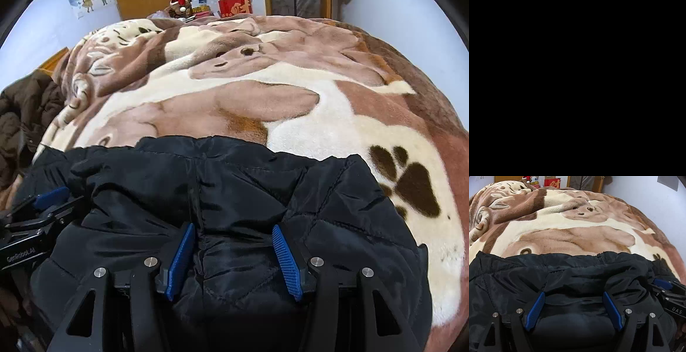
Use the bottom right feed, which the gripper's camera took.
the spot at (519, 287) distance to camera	4.7 inches
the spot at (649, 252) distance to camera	10.7 inches
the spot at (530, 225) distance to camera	10.6 inches
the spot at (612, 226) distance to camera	12.7 inches
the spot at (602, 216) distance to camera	14.6 inches
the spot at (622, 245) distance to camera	10.2 inches
